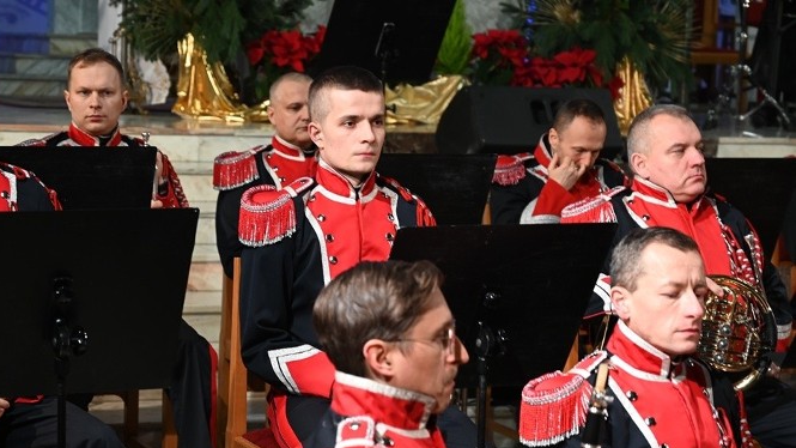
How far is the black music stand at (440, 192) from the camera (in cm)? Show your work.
Edge pixels: (377, 171), (493, 175)
Actual size ≈ 36.1 cm
Size in pixels = √((493 - 377)² + (175 - 171)²) = 116 px
Focal length ≈ 3110 px
Distance from the camera = focal length · actual size / size in pixels = 3110 · 36.1 / 116 = 967.9 cm
